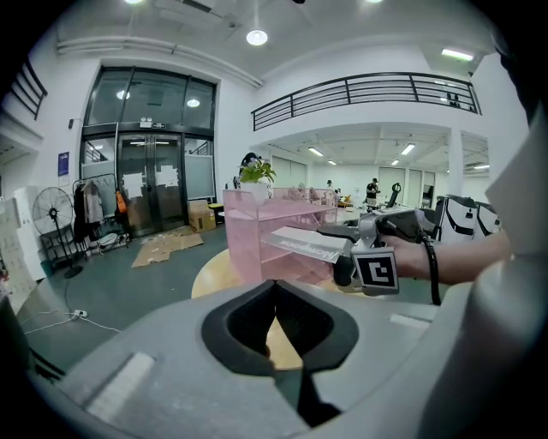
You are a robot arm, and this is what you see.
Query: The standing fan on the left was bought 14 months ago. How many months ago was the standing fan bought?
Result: The standing fan was bought 14 months ago.
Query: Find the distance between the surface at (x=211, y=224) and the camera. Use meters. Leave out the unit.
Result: 3.01
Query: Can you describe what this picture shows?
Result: A wide-angle view from a gripper shows a large white-walled room with a translucent pink shelf-like unit on a round table, a person's arm beside it, and tall glass doors and an upper railing behind.
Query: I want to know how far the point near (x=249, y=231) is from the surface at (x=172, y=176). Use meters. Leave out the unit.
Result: 3.66
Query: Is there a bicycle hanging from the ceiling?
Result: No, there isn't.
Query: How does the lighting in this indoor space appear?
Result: The space is brightly lit, with glowing ceiling lights overhead.
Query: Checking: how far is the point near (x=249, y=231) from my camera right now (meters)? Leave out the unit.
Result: 0.25
